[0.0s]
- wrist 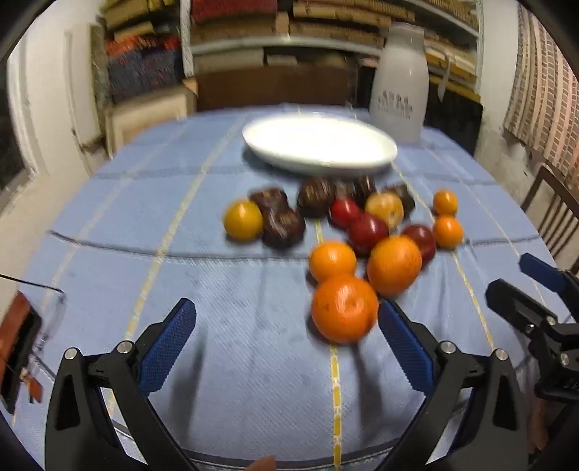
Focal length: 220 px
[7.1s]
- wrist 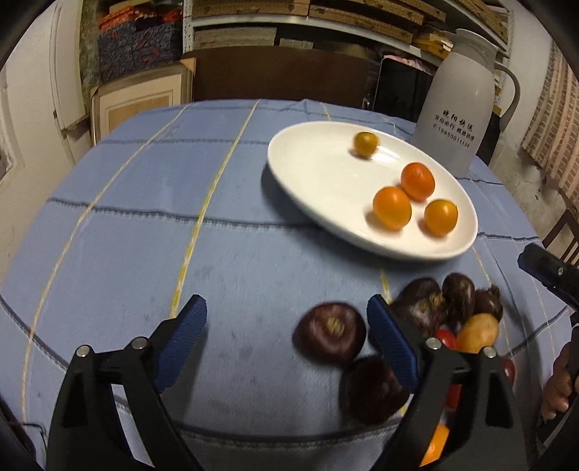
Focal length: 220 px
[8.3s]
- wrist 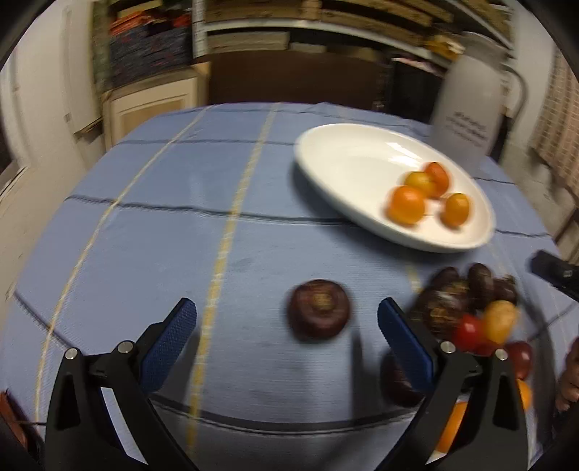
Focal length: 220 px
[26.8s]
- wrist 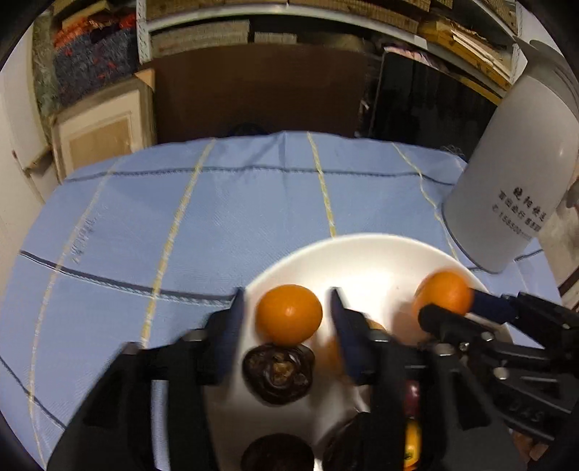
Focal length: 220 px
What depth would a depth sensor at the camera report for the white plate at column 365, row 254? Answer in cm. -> ~16.4 centimetres
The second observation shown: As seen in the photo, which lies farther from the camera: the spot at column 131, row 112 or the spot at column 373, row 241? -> The spot at column 131, row 112
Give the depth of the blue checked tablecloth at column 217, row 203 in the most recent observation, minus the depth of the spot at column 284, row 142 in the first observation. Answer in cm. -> -15.0 centimetres
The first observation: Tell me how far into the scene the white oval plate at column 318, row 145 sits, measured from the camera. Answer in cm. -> ~36.8 centimetres
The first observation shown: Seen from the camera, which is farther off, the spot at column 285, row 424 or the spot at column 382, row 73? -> The spot at column 382, row 73
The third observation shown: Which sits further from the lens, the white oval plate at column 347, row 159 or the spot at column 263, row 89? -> The spot at column 263, row 89
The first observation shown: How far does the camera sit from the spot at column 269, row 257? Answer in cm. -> ~19.4 centimetres
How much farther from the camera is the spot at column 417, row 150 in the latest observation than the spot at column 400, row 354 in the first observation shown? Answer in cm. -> 26.3 centimetres
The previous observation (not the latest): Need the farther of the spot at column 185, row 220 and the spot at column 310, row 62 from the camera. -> The spot at column 310, row 62
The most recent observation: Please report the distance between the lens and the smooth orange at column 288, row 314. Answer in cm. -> ~9.5 centimetres
